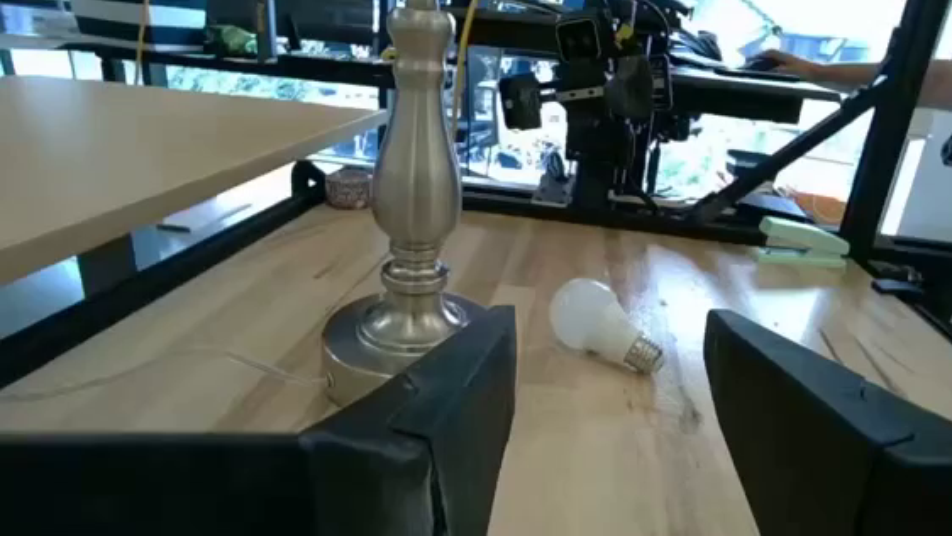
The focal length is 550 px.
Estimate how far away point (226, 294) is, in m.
0.474
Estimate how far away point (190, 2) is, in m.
2.001
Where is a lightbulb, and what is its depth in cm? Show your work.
Position in the image: (593, 326)
Edges: (559, 289), (643, 373)
Span in pixels = sqrt((643 - 559)^2 + (373 - 289)^2) = 119 px
Real span: about 9.5 cm
Distance from the camera = focal length * real span / span in pixels = 550 * 9.5 / 119 = 43.9 cm
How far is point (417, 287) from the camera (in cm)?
35.7
